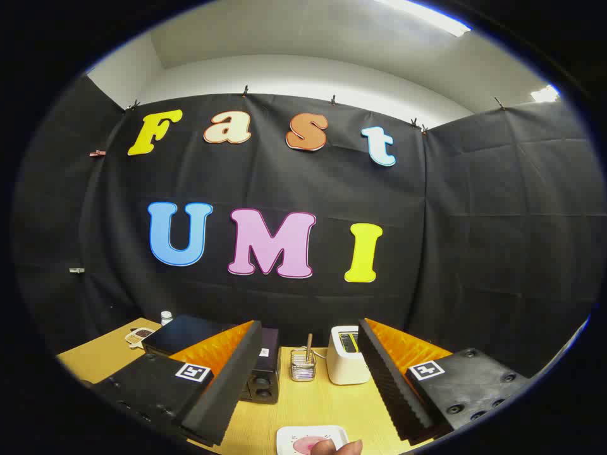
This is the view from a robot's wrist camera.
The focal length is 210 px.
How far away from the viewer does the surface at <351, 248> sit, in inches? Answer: Somewhere near 34.7 in.
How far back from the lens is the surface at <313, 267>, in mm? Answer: 857 mm or so.
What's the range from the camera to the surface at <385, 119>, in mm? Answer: I'd estimate 945 mm.
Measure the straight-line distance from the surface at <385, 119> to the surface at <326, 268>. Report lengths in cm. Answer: Roughly 96.8 cm.
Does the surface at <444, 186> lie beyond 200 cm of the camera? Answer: No
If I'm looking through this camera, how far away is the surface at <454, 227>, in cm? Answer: About 80.3 cm from the camera.
